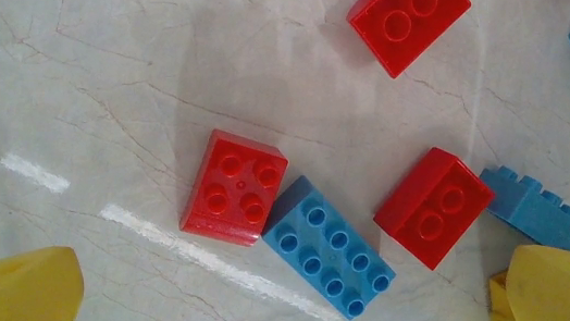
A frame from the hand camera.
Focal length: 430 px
Hey, how wide's the red lego at pixel (x=234, y=187) (metres)?
Answer:
0.033 m
Camera-to-blue lego at pixel (x=330, y=247) range (metres)?
Answer:
0.191 m
